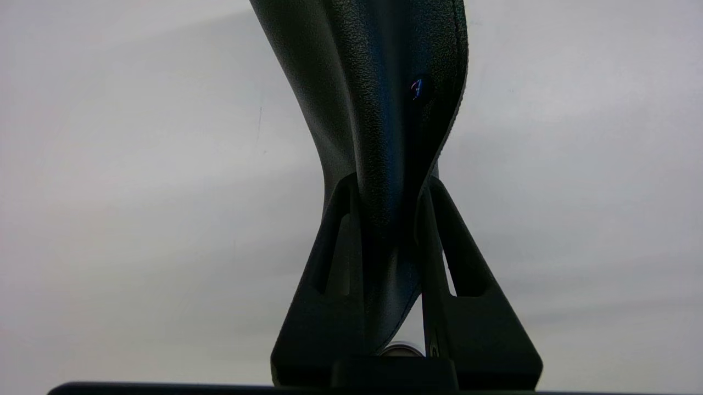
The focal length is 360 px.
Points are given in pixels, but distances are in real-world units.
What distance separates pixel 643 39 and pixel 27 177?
1.355 ft

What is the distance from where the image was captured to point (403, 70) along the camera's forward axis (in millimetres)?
109

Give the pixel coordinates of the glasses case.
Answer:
(384, 110)

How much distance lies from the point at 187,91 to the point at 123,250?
0.398 ft

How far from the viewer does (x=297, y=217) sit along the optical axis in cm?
23.4

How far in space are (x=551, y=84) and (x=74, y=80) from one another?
1.030ft

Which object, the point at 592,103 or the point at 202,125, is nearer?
the point at 592,103

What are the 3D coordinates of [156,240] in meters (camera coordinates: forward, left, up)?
(0.246, 0.137, -0.028)

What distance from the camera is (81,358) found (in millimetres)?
259

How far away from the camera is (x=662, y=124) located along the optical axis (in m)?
0.206

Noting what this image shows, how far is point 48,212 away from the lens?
0.254 m

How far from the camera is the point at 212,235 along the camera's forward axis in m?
0.242

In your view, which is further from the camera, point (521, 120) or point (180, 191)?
point (180, 191)

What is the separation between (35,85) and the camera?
248 millimetres

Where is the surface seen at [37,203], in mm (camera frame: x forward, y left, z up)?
(255, 228, -3)

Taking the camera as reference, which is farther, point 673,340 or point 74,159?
point 74,159

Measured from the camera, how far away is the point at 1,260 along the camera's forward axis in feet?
0.854

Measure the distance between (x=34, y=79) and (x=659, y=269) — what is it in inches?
16.88
